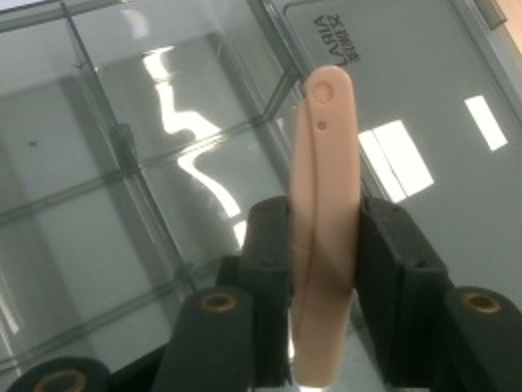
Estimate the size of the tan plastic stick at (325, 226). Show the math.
True size ~ 6.8 cm
Endpoints: (325, 67), (325, 385)
Size in the image = 385 - 67 = 318 px
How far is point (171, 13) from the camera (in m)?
0.167
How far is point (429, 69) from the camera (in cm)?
21.3
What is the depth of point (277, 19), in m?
0.163
